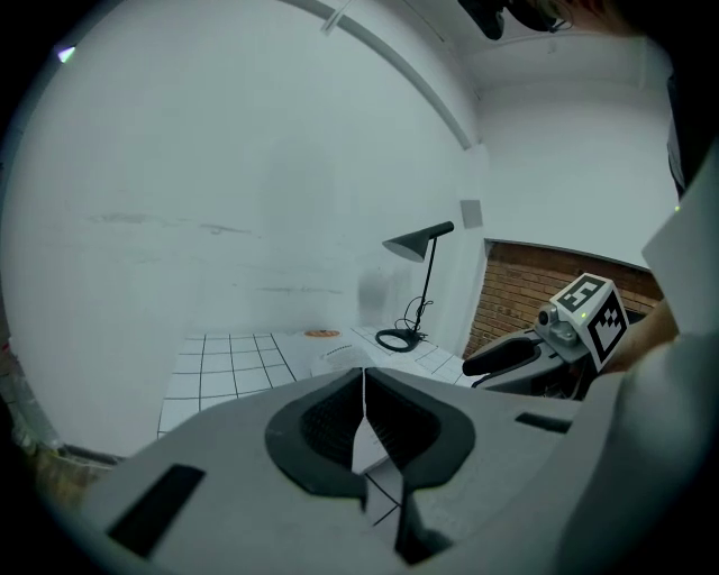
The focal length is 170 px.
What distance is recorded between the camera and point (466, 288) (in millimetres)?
1165

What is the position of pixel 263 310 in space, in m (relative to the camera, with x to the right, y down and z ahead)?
(-0.291, 0.073, 0.471)

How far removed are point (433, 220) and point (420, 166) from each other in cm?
30.8

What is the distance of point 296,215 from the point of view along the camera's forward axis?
474 mm

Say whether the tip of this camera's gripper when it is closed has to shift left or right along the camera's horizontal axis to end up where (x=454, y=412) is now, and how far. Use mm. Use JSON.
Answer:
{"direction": "right", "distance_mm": 27}

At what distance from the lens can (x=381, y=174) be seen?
0.62 m

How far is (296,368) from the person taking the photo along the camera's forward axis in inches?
14.15

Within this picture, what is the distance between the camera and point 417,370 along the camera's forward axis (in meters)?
0.44

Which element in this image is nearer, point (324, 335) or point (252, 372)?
point (252, 372)

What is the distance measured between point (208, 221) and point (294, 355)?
41.8cm

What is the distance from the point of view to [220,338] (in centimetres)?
37.5

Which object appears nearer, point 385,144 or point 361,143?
point 361,143

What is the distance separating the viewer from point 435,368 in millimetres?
472

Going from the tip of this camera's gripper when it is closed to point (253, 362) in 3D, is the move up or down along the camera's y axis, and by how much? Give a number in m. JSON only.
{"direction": "down", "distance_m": 0.122}

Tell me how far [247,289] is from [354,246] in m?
0.39

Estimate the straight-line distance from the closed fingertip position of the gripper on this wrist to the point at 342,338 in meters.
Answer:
0.48

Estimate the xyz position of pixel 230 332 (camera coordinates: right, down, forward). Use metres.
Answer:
(-0.374, 0.135, 0.414)

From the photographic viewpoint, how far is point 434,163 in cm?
81.9

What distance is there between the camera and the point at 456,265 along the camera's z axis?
48.04 inches

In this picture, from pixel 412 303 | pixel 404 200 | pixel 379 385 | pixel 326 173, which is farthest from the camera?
pixel 412 303

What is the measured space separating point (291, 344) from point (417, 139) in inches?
43.15

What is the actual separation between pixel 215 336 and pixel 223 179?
0.42m

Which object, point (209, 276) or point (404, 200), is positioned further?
point (404, 200)

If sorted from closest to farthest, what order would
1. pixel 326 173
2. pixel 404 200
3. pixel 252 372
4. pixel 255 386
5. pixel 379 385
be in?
pixel 379 385 → pixel 255 386 → pixel 252 372 → pixel 326 173 → pixel 404 200

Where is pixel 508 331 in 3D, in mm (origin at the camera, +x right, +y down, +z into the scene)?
(1152, 353, 1048)

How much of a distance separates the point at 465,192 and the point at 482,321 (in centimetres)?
105.6

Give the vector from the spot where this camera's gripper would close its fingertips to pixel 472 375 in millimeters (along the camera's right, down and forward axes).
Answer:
(145, 68, 80)
